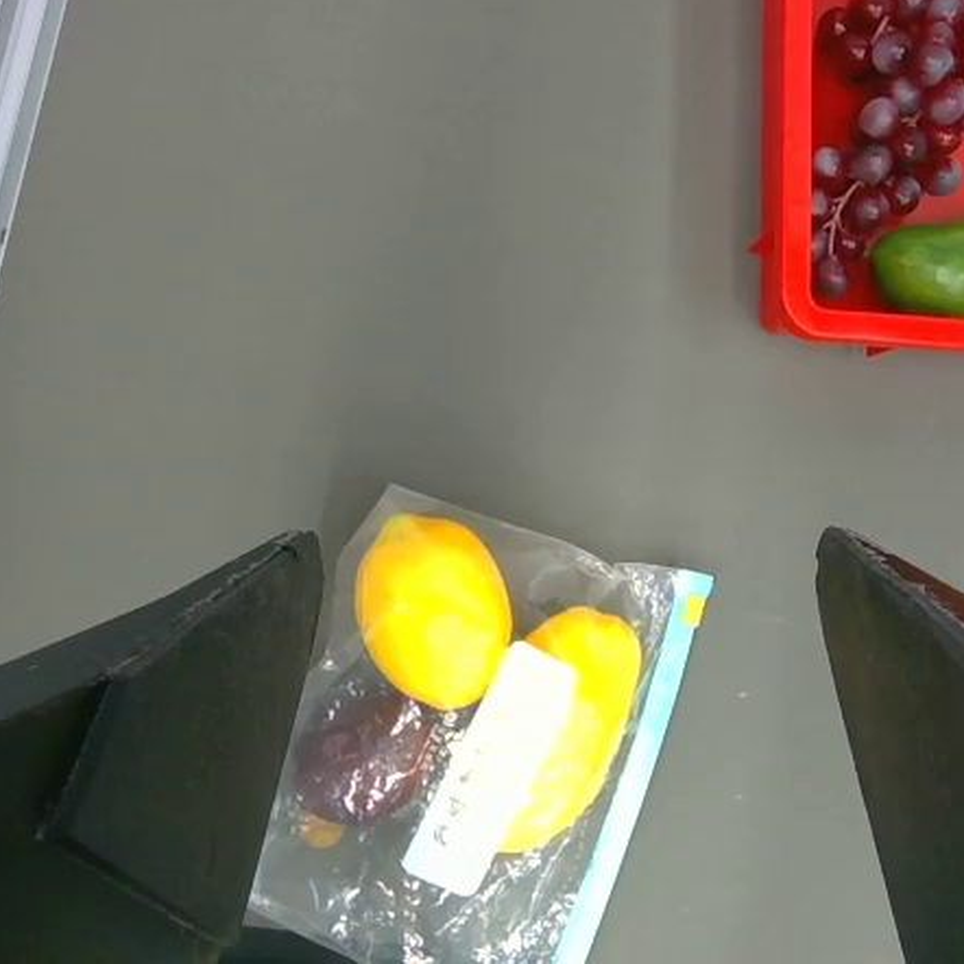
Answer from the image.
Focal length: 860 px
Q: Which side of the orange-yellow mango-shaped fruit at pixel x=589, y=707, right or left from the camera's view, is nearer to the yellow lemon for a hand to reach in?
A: Left
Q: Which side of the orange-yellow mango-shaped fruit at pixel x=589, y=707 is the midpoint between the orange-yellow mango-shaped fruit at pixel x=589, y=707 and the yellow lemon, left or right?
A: Left
